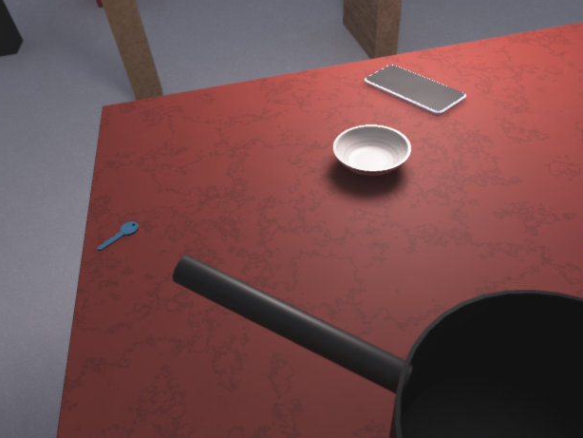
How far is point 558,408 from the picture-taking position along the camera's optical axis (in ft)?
1.199

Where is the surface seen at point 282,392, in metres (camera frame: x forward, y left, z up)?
(0.394, 0.008, -0.153)

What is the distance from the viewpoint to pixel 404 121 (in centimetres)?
67.4

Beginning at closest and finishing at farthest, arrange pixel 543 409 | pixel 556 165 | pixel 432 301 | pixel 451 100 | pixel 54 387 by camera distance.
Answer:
pixel 543 409
pixel 432 301
pixel 556 165
pixel 451 100
pixel 54 387

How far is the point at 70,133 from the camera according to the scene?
1.942 metres

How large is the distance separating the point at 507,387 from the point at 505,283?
0.115 metres

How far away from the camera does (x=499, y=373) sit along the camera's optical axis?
0.389m

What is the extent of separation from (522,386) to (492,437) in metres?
0.055

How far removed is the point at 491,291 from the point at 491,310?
0.453 ft

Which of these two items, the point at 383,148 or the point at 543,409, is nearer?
the point at 543,409

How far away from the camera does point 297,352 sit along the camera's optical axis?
0.420 m

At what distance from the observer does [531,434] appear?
353 millimetres

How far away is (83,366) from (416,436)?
307 mm

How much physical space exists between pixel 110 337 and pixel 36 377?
2.915 feet

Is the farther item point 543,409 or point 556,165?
point 556,165

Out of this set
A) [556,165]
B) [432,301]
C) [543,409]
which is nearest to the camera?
[543,409]

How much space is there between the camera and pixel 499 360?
0.379 metres

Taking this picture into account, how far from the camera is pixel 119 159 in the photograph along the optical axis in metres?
0.657

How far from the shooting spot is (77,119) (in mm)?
2021

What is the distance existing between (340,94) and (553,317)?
509mm

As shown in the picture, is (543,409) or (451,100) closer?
(543,409)

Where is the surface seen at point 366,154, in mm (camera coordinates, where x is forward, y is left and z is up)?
(618, -104, 89)

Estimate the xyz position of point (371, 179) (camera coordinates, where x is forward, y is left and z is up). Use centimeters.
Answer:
(58.7, -10.5, 5.2)
